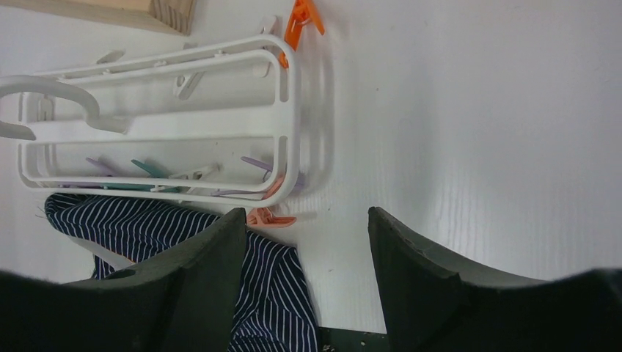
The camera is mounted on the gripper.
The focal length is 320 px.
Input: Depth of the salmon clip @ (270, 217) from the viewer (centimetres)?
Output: 28.2
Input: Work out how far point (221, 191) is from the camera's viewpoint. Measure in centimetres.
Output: 26.3
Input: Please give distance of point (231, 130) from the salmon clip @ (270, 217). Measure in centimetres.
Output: 8.3
